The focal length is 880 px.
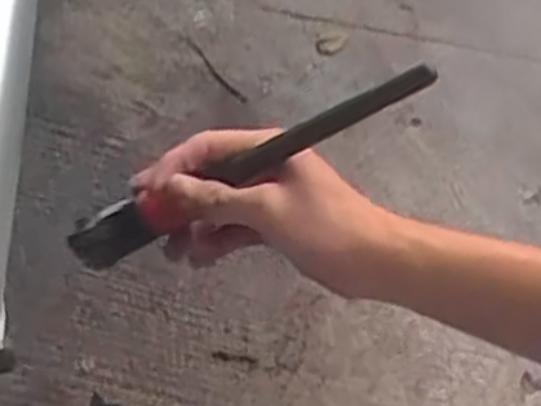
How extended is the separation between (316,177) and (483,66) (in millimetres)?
1118

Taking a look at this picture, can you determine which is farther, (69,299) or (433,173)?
(433,173)

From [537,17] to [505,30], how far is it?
0.241ft

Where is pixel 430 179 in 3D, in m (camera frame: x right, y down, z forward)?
(0.264, -0.040, 1.469)

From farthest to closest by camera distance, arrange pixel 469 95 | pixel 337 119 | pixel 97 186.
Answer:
pixel 469 95 > pixel 97 186 > pixel 337 119

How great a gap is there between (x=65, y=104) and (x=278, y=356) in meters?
0.558

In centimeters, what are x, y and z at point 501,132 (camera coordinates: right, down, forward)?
(39.2, -12.0, 151.0)

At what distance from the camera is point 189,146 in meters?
0.490

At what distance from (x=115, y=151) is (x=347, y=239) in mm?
954

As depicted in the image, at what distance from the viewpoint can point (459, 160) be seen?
58.31 inches

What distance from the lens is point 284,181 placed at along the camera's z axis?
18.82 inches

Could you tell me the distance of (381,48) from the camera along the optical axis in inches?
64.93

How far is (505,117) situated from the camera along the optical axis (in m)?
1.515

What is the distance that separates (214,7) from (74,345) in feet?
2.248

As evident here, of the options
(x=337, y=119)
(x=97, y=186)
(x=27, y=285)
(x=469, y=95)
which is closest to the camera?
(x=337, y=119)

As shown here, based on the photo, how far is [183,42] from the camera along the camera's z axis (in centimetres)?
152.2

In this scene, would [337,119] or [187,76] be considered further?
[187,76]

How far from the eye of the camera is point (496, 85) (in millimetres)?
1519

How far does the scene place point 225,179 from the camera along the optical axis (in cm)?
48.7

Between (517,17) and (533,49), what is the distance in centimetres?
6.4

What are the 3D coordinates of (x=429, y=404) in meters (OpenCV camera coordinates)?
(0.222, 0.281, 1.257)

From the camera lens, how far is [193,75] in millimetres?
1512

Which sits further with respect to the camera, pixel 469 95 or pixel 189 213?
pixel 469 95
